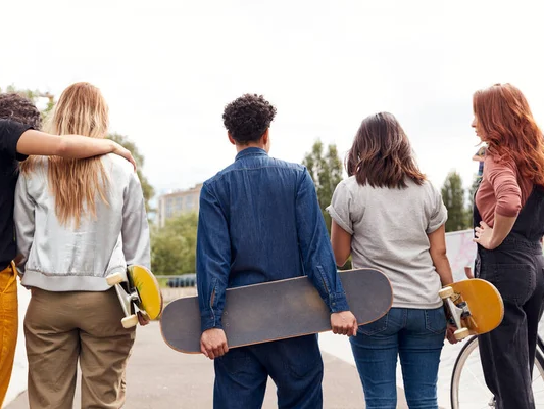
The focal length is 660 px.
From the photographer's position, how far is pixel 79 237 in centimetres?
296

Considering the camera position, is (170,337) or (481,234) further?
(481,234)

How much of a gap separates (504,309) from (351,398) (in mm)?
2856

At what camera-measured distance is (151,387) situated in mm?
6523

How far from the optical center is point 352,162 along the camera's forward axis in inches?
133

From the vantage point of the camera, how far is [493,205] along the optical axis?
3325 mm

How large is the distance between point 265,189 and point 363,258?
2.21ft

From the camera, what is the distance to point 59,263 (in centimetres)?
291

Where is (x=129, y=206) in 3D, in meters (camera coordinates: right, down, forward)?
(-0.68, 0.01, 3.10)

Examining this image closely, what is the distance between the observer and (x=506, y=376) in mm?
3299

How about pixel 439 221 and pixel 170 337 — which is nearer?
pixel 170 337

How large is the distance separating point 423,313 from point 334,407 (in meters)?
2.66

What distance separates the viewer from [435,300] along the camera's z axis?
313cm

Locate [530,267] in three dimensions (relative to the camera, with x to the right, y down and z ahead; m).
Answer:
(1.27, 0.31, 3.25)

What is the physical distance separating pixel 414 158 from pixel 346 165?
35cm

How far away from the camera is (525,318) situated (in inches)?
130

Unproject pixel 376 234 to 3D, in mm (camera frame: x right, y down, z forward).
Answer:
(500, 145, 3170)

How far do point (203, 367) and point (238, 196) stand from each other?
542cm

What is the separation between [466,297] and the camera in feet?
10.2

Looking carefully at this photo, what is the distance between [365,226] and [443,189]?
34.9m

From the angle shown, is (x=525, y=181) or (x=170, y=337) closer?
(x=170, y=337)
